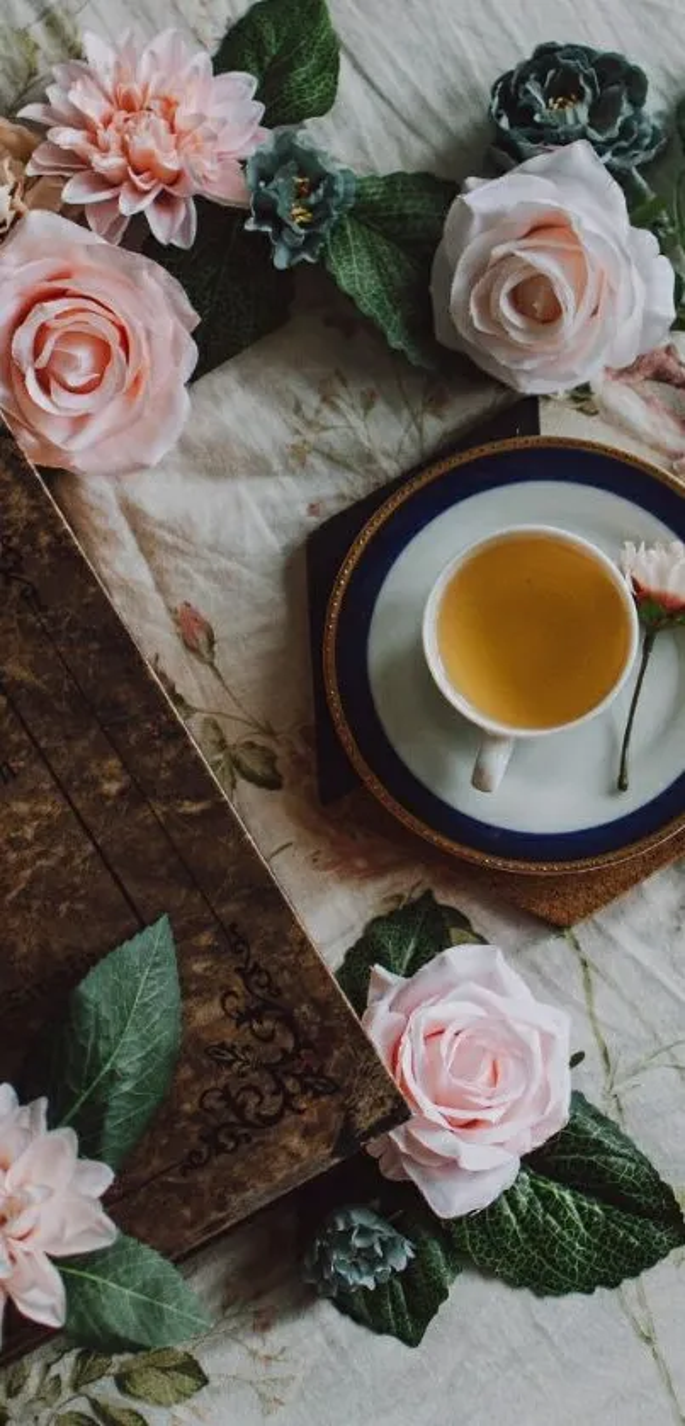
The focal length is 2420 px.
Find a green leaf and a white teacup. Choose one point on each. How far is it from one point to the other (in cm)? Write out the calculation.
Green leaf: pixel (119, 1046), depth ≈ 87.1 cm
White teacup: pixel (481, 719), depth ≈ 94.7 cm
Offset in the image plane ≈ 17.9 cm
Depth offset = 94.7 − 87.1 = 7.6 cm
Straight-line distance = √(offset in the image plane² + depth offset²) = √(17.9² + 7.6²) = 19.4 cm
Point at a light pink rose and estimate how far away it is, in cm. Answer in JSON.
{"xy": [468, 1075], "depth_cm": 93.3}
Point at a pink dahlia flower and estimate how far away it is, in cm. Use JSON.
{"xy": [147, 135], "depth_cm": 96.2}
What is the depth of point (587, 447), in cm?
99.0
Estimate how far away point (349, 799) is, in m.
1.00
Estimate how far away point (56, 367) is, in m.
0.96
